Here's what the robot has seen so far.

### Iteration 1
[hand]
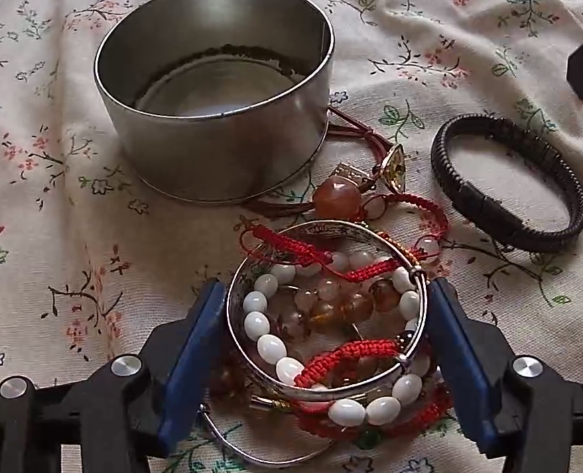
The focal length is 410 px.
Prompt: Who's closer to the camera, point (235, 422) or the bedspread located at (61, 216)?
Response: point (235, 422)

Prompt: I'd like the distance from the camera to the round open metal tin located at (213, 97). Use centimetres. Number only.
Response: 19.1

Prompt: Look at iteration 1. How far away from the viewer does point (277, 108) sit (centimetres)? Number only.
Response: 13.2

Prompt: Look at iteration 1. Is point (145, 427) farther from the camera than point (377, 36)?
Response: nope


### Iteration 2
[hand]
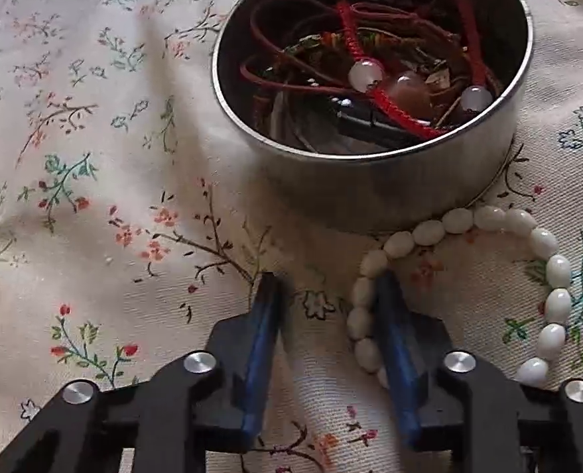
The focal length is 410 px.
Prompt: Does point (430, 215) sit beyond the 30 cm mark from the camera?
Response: nope

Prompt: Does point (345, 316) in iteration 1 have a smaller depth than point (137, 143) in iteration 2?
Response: yep


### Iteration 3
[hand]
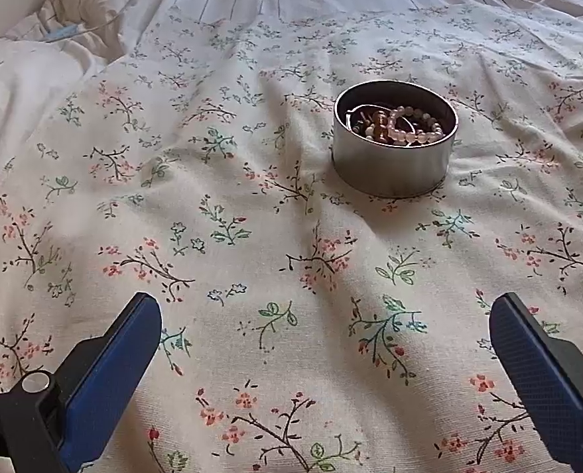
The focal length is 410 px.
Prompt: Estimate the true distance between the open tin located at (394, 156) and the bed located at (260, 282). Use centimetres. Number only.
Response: 12.6

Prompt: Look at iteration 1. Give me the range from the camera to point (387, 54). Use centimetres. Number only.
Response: 21.2

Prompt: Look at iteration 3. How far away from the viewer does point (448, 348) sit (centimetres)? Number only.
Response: 18.2

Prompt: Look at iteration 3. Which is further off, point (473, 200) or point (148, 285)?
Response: point (473, 200)

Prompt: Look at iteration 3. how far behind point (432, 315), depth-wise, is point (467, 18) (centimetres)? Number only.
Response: 31.5

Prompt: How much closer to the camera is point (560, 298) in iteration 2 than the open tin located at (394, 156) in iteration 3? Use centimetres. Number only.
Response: 18.2

